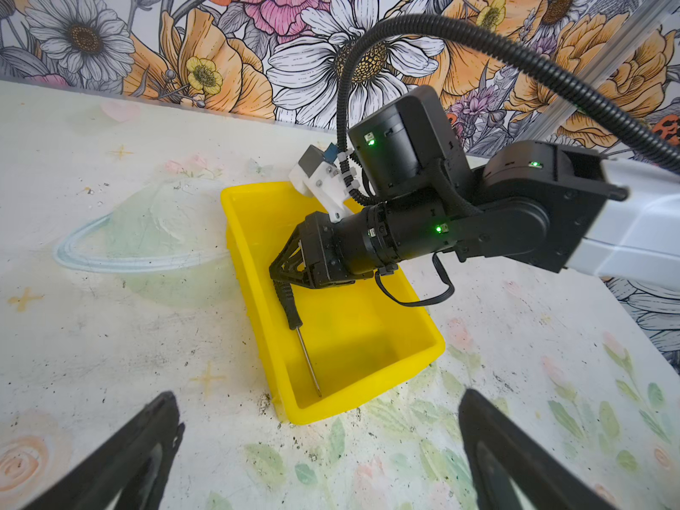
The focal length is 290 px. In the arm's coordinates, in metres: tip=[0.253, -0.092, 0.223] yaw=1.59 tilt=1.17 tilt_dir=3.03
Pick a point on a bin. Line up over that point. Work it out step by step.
Bin: at (259, 318)
Going straight down, the gripper lands at: (246, 467)
Error right in the picture ≈ -0.011 m (measured in the arm's xy plane; from this camera angle, the point appears right of the landing spot)
Error up in the picture ≈ 0.102 m
Picture right, in the arm's axes = (cos(yaw), sin(yaw)) = (cos(1.59), sin(1.59)) = (-0.019, 1.000)
Picture up, in the arm's axes = (-sin(yaw), cos(yaw)) = (-1.000, -0.019)
Move = error right × picture right + error up × picture up = -0.011 × (-0.019, 1.000) + 0.102 × (-1.000, -0.019) = (-0.102, -0.013) m
Target = tip + move = (0.253, -0.092) + (-0.102, -0.013) = (0.151, -0.105) m
Length of the move = √((-0.102)² + (-0.013)²) = 0.103 m
Lined up already (within 0.02 m)? 0.103 ≥ 0.02, so no
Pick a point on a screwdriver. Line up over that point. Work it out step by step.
Screwdriver: at (293, 315)
Going straight down, the gripper lands at: (246, 467)
Error right in the picture ≈ 0.029 m
Error up in the picture ≈ 0.129 m
Picture right, in the arm's axes = (cos(yaw), sin(yaw)) = (cos(1.59), sin(1.59)) = (-0.019, 1.000)
Picture up, in the arm's axes = (-sin(yaw), cos(yaw)) = (-1.000, -0.019)
Move = error right × picture right + error up × picture up = 0.029 × (-0.019, 1.000) + 0.129 × (-1.000, -0.019) = (-0.130, 0.027) m
Target = tip + move = (0.253, -0.092) + (-0.130, 0.027) = (0.123, -0.065) m
Length of the move = √((-0.130)² + 0.027²) = 0.133 m
Lined up already (within 0.02 m)? 0.133 ≥ 0.02, so no
